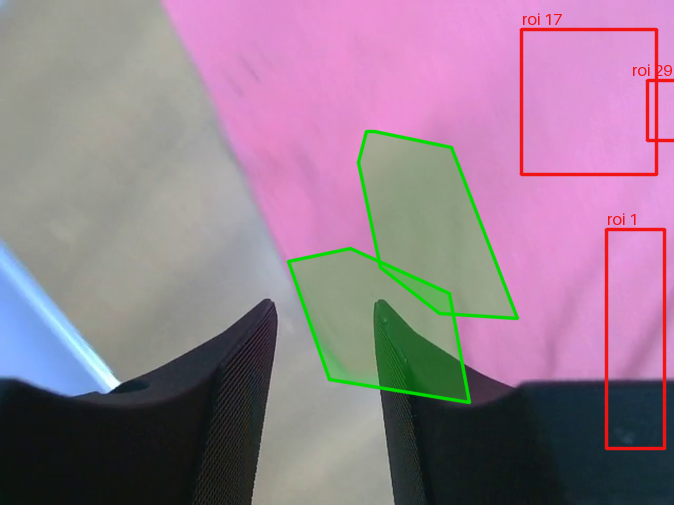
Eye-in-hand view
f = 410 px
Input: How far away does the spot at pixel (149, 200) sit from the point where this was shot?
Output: 31.0 cm.
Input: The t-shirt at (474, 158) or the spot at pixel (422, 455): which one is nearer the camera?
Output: The spot at pixel (422, 455).
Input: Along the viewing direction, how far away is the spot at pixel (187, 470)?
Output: 6.6 cm.
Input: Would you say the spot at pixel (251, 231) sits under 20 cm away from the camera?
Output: No.
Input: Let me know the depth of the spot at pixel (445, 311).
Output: 29.6 cm.
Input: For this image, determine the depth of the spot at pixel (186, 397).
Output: 6.6 cm.
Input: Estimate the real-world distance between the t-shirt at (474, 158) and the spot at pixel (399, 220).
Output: 6.6 cm.
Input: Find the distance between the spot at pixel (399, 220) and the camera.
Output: 29.3 cm.
